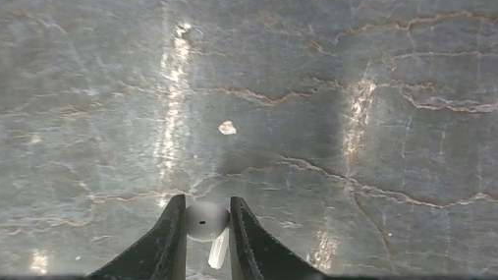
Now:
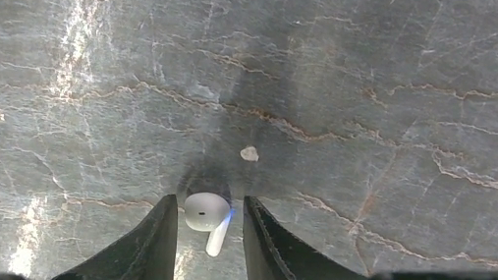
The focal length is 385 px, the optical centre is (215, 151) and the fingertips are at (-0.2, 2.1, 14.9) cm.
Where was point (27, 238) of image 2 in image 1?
[71, 241]
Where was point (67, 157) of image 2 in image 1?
[87, 162]
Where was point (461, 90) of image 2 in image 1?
[403, 21]
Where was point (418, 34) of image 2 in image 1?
out of view
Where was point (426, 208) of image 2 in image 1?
[416, 149]
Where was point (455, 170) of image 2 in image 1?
[430, 102]
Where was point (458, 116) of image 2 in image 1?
[410, 47]
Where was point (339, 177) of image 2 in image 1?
[314, 133]
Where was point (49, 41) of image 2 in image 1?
[60, 71]
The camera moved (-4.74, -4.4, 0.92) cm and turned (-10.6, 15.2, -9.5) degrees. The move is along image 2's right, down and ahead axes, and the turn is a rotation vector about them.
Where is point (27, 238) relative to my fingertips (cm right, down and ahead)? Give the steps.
Same point in image 1: (71, 241)
Lens distortion: small
Corrected for the turn = (71, 241) rotated by (10.6, -15.2, 9.5) degrees = (-66, 139)
Disparity in y = 139 - 238 = -99 px
Pixels from centre = 139 - 151 = -12 px
Depth = (focal length * move down - pixels from centre * move ahead) / disparity = (385 * (-4.4) - (-12) * 0.92) / (-99) = (-1694 - (-11.04)) / (-99) = -1682.96 / (-99) = 17.0 cm
Right of the camera = (x - centre x) * depth / focal length = (27 - 215) * 17.0 / 385 = -8.3 cm
Down from the camera = (y - centre y) * depth / focal length = (238 - 151) * 17.0 / 385 = 3.8 cm
From the fingertips = (right, down, depth) - fingertips = (-8.3, 3.8, 17.0) - (-0.2, 2.1, 14.9) = (-8.1, 1.7, 2.1) cm
Would the fingertips close on that exact spot? no
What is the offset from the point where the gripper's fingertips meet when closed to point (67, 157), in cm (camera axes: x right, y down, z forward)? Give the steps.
Same point in image 1: (87, 162)
Lens distortion: small
Corrected for the turn = (87, 162) rotated by (10.6, -15.2, 9.5) degrees = (-38, 52)
Disparity in x = -38 - 67 = -105 px
Pixels from centre = -38 - 215 = -253 px
Depth = (focal length * move right - pixels from centre * move ahead) / disparity = (385 * (-4.74) - (-253) * 0.92) / (-105) = (-1824.9 - (-232.76)) / (-105) = -1592.14 / (-105) = 15.2 cm
Right of the camera = (x - centre x) * depth / focal length = (67 - 215) * 15.2 / 385 = -5.8 cm
Down from the camera = (y - centre y) * depth / focal length = (157 - 151) * 15.2 / 385 = 0.2 cm
From the fingertips = (right, down, depth) - fingertips = (-5.8, 0.2, 15.2) - (-0.2, 2.1, 14.9) = (-5.6, -1.9, 0.3) cm
Would the fingertips close on that exact spot? no
